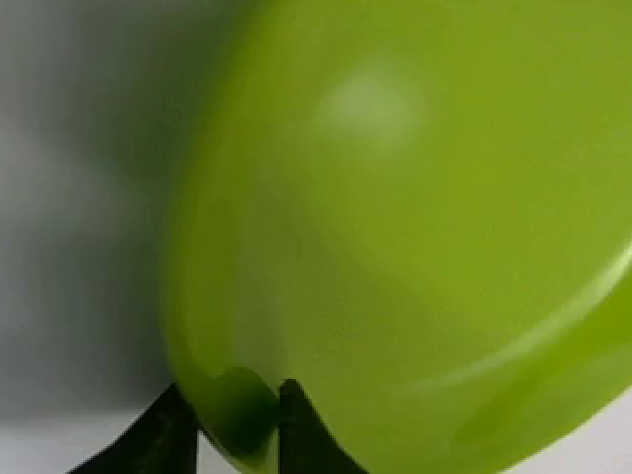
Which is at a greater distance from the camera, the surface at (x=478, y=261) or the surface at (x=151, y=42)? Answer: surface at (x=478, y=261)
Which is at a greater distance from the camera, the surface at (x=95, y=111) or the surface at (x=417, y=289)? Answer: surface at (x=417, y=289)
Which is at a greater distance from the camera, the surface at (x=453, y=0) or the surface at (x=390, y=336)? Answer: surface at (x=390, y=336)
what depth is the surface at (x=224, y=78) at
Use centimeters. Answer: 11.2
